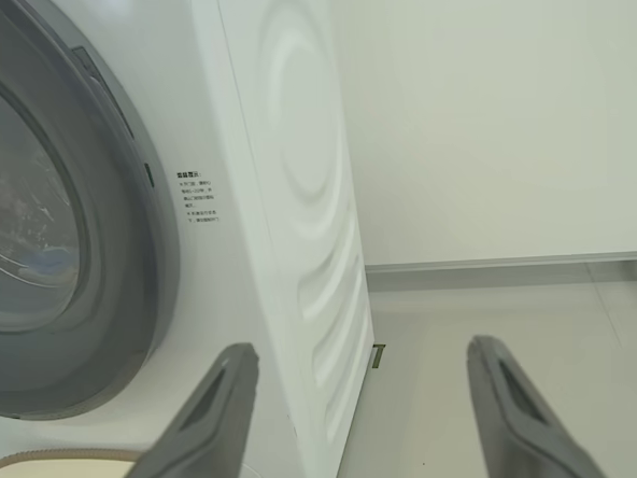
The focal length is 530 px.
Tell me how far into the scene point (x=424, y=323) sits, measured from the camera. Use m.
1.047m.
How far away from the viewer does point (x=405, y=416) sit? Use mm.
797mm.
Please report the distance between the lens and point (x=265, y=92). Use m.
0.518m.
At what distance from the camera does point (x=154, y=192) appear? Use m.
0.447m.
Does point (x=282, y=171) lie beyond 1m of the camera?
No.
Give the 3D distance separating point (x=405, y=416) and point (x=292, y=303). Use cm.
35.3cm.
